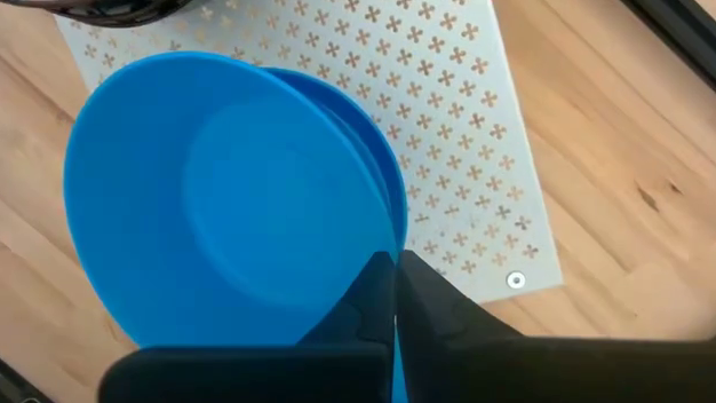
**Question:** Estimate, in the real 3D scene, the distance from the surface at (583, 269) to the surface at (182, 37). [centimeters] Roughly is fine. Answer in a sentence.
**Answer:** The straight-line distance between the surface at (583, 269) and the surface at (182, 37) is 35 centimeters.

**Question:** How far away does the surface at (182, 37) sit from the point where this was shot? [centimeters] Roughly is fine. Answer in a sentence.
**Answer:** The surface at (182, 37) sits 19 centimeters from the camera.

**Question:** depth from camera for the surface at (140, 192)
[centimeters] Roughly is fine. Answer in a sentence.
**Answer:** From the viewpoint of this photo, the surface at (140, 192) is 14 centimeters away.

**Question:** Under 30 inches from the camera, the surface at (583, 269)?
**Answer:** yes

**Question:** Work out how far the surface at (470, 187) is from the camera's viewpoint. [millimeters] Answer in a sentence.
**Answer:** Looking through the camera, the surface at (470, 187) is about 188 millimeters away.

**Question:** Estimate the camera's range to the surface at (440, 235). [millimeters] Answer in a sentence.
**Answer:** The surface at (440, 235) sits 196 millimeters from the camera.

